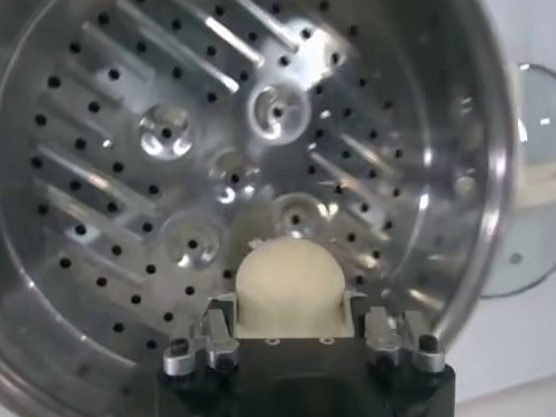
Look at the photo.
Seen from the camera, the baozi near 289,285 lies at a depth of twenty-two centimetres.
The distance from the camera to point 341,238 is twenty-seven centimetres.
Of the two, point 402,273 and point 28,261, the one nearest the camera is point 28,261.
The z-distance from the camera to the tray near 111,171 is twenty-three centimetres.
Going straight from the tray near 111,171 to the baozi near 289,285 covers thirteen centimetres.
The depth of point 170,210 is twenty-five centimetres.
